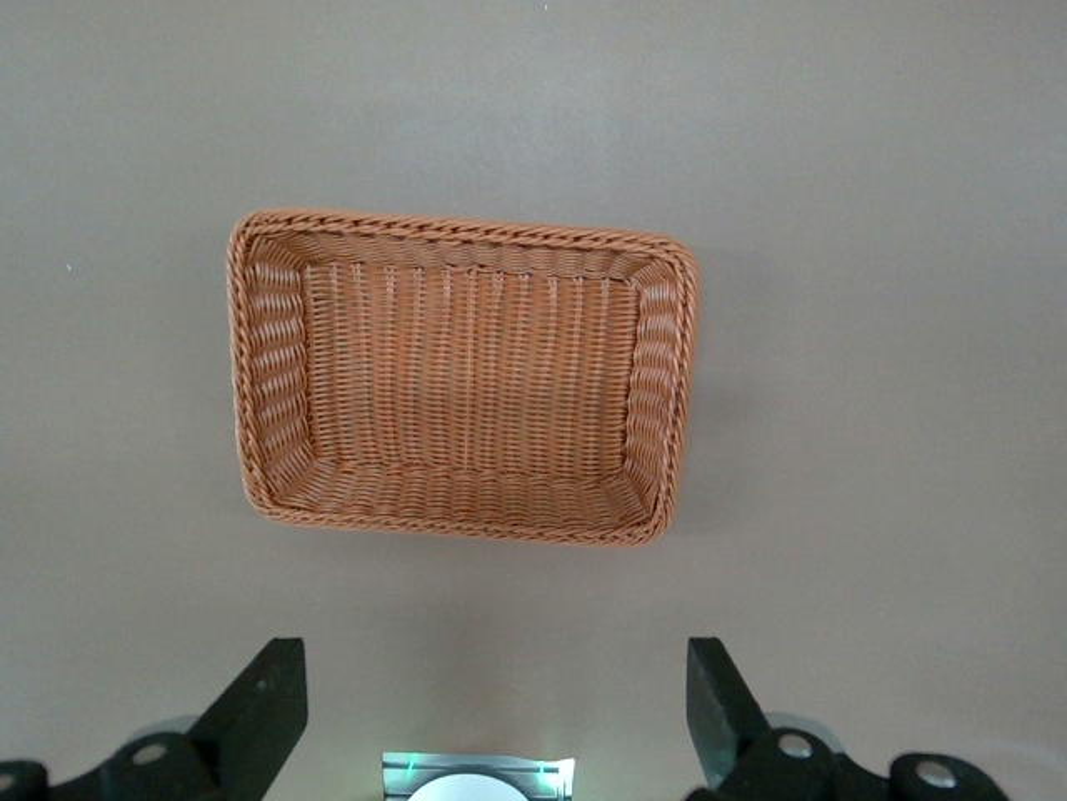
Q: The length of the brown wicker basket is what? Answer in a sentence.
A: In the real world, the longest dimension of the brown wicker basket is about 343 mm.
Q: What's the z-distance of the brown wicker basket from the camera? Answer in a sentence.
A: The picture puts the brown wicker basket at a depth of 551 mm.
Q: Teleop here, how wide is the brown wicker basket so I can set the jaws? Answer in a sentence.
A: The brown wicker basket is roughly 243 mm across.
